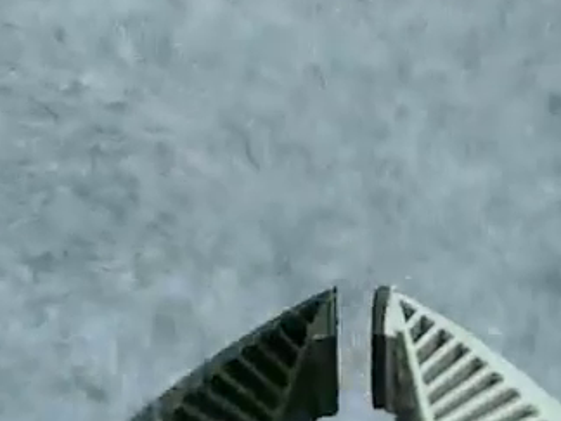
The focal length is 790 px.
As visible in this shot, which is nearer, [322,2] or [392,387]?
[392,387]

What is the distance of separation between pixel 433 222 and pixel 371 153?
1.8cm

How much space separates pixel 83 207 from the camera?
0.530 ft

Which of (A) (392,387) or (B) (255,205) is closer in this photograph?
(A) (392,387)

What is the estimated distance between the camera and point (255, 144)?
0.155 m

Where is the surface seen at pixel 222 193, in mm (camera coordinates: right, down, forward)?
(-11, -3, 156)

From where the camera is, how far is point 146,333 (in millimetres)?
155

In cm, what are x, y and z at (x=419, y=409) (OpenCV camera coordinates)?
(1.7, 2.5, 9.8)

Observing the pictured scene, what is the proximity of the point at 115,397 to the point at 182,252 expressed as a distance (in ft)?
0.098

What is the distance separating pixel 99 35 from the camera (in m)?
0.165

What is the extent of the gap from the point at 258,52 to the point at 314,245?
40mm

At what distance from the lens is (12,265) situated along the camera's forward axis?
0.536 feet

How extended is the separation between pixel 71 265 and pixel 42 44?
46 millimetres

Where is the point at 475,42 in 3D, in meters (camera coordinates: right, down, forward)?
(0.037, -0.032, 0.148)

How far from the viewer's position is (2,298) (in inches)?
6.41

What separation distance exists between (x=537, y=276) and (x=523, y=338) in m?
0.012

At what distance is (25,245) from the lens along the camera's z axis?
0.163 m

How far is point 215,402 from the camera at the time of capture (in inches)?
4.02

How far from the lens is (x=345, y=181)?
0.494 ft

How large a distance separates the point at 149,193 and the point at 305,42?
4.3 centimetres
